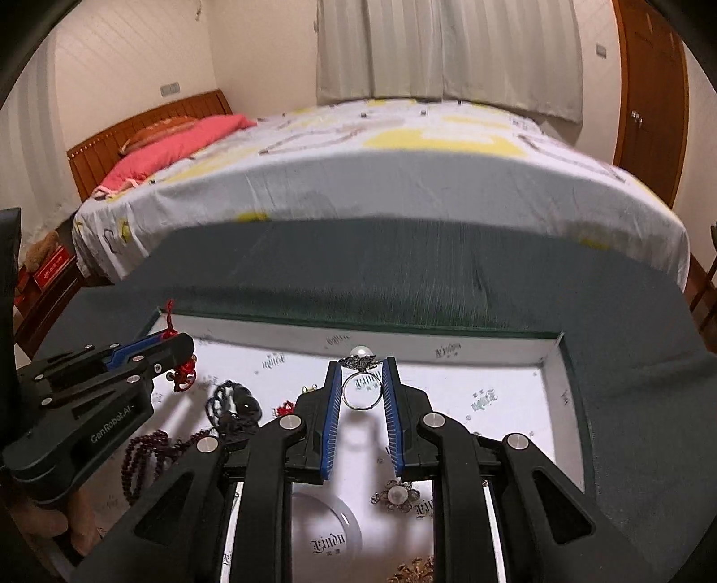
(1) Does pixel (249, 127) appear closer to the camera than pixel (276, 415) in this picture?
Solution: No
(2) Can you tell if pixel (477, 193) is more than 200 mm away from the camera?
Solution: Yes
(3) Any idea how far pixel (224, 106) is from pixel (477, 193)? Roughly is fine.
Solution: 2189 mm
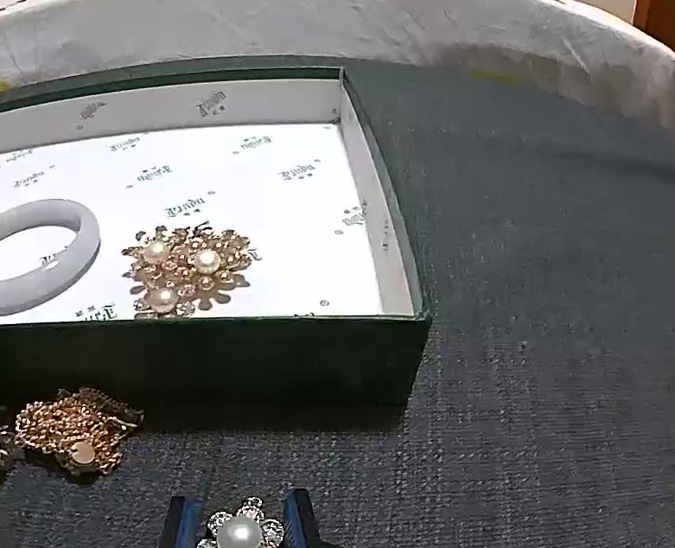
(4) Does pixel (364, 468) appear closer to the camera than pixel (42, 203) in this picture?
Solution: Yes
(5) Can you tell if pixel (375, 41) is more than 300 mm away from the camera?
Solution: Yes
(6) Any idea how far pixel (364, 468) is from pixel (617, 79)? Roughly is fine.
Solution: 559 mm
